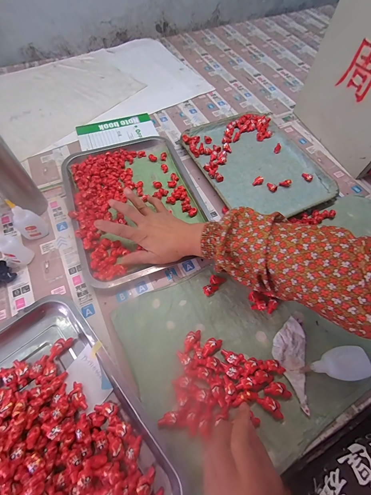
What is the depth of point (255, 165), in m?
0.552
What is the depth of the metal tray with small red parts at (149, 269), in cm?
50.4
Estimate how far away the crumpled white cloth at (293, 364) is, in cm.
36.3
